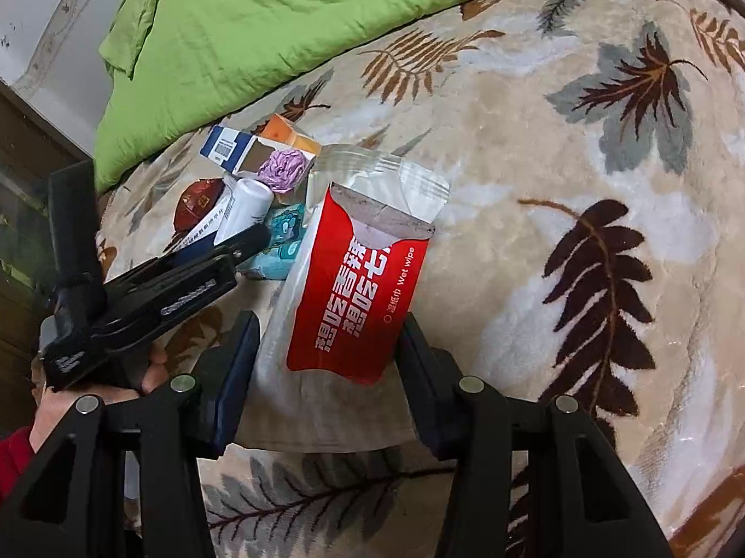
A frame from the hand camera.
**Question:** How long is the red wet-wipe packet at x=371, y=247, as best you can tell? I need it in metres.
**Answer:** 0.057

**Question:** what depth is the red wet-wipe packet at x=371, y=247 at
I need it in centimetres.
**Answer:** 10.5

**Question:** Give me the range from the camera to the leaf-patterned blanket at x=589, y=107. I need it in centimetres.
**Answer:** 15.6

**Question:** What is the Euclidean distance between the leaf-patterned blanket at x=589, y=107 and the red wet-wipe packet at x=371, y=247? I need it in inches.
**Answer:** 7.4

